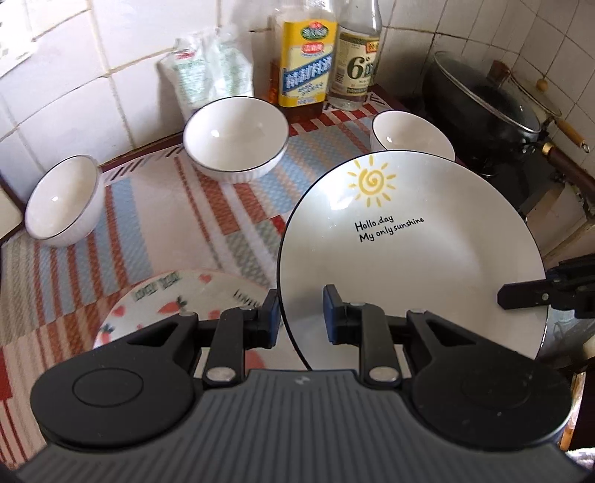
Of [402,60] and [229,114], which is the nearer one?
[229,114]

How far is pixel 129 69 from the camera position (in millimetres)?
248

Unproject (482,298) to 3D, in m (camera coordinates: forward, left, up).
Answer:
(0.167, -0.132, -0.049)

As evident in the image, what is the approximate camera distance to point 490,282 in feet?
0.564

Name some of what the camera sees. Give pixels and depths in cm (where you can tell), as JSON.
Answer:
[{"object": "white sun plate", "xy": [409, 268], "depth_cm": 18.6}, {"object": "plastic bag", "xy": [208, 71], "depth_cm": 29.2}, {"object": "glass lid", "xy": [483, 100]}, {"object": "strawberry plate", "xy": [167, 305], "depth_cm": 21.8}]

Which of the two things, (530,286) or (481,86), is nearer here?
(530,286)

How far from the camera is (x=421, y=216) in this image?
20.4 cm

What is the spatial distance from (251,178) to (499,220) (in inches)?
9.37

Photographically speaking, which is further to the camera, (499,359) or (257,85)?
(257,85)

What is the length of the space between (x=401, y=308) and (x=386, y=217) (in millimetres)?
69

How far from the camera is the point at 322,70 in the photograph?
32.7cm

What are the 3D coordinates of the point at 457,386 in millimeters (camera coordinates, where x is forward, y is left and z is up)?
(51, -37, -37)

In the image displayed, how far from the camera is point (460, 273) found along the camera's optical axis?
18.3 cm

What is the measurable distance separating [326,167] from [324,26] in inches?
7.28

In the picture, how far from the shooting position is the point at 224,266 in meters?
0.267

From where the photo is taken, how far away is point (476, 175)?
0.645ft

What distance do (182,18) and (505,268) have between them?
410mm

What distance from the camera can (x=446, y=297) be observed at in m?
0.174
